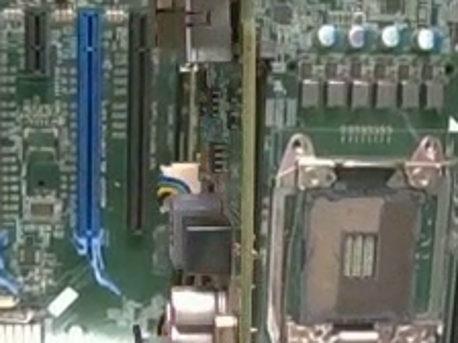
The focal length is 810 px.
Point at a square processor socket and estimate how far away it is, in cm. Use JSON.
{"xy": [358, 233], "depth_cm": 34.2}
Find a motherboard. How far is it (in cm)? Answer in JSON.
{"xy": [17, 143], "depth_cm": 32.9}
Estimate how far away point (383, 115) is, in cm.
33.4
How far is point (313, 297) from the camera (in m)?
0.345
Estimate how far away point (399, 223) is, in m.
0.342
